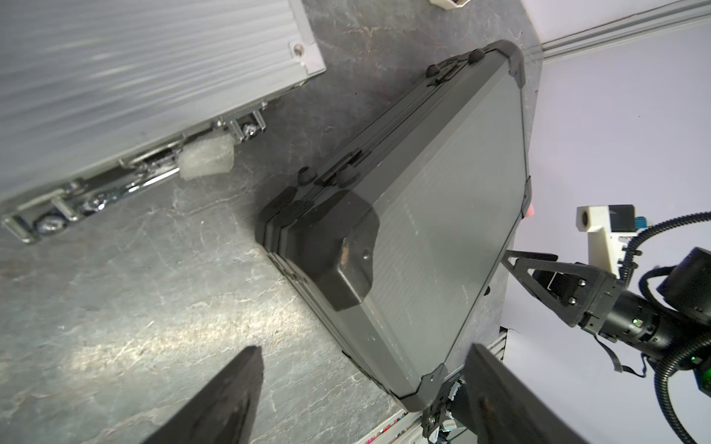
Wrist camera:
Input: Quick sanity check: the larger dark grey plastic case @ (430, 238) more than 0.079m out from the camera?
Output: yep
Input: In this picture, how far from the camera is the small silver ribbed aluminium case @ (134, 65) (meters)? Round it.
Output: about 0.10m
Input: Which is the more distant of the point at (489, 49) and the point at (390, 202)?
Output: the point at (489, 49)
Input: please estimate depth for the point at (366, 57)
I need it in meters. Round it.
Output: about 0.26m
